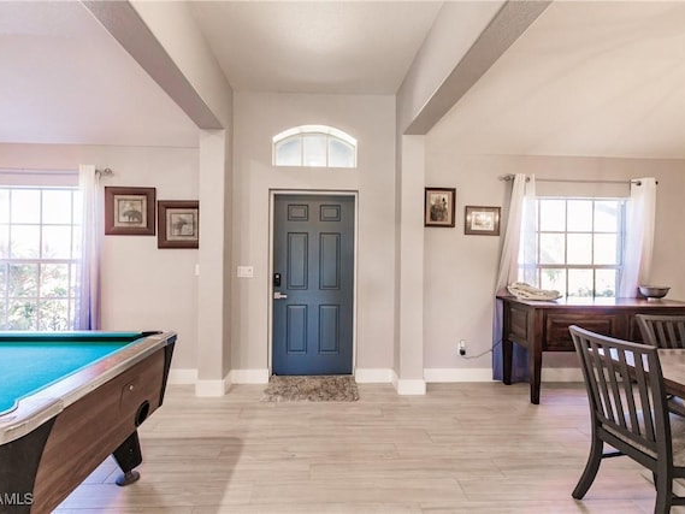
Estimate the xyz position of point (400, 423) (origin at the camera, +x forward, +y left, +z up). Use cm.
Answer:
(269, -45, -129)

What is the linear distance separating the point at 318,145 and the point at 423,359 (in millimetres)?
2454

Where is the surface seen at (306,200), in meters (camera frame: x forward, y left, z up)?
(3.61, 0.38, 0.59)

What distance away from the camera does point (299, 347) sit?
365 cm

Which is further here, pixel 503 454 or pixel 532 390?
pixel 532 390

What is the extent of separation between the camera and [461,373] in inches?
144

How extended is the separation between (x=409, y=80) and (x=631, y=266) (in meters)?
3.06

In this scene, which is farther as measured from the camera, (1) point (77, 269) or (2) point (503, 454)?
(1) point (77, 269)

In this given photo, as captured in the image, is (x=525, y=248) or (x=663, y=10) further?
(x=525, y=248)

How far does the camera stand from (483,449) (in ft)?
7.67

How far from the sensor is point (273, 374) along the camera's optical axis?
3617 millimetres

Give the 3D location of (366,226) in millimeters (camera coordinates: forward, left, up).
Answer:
(3552, -244, 308)

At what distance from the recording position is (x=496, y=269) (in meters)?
3.73

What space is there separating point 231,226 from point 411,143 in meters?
1.93

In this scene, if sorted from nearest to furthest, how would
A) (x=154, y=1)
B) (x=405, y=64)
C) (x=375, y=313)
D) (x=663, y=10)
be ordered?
1. (x=154, y=1)
2. (x=663, y=10)
3. (x=405, y=64)
4. (x=375, y=313)

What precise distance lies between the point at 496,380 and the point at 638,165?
111 inches

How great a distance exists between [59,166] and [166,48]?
7.95 feet

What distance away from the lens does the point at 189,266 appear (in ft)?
11.6

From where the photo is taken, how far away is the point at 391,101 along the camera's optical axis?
11.7ft

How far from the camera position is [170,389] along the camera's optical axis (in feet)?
10.9

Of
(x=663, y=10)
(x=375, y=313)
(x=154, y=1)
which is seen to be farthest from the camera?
(x=375, y=313)

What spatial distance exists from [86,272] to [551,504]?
4.08 meters

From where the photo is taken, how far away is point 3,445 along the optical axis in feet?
3.09
